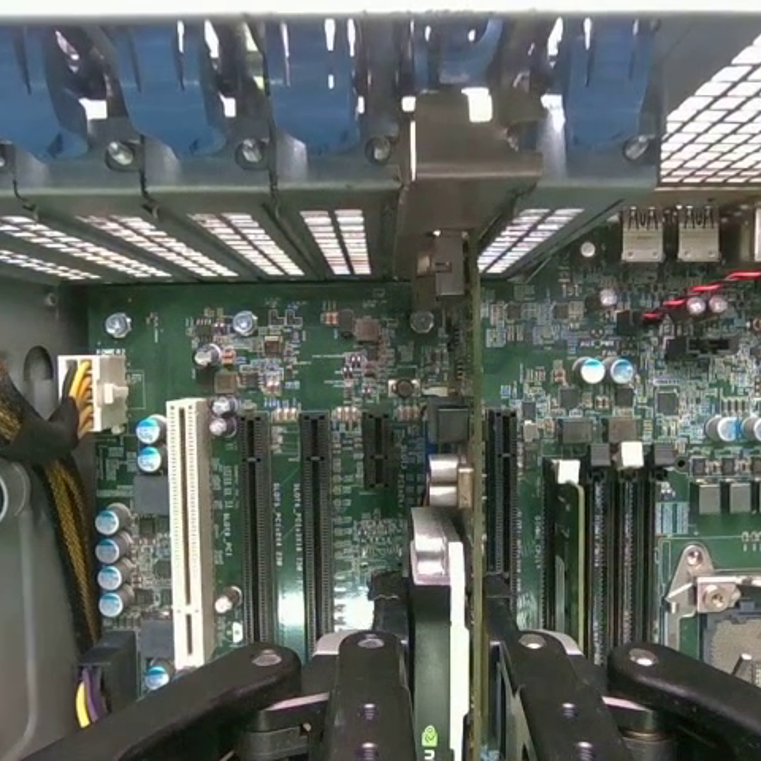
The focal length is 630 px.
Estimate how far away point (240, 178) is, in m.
0.100
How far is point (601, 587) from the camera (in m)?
0.212
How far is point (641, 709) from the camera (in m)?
0.095
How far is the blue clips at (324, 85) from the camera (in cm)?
9.1
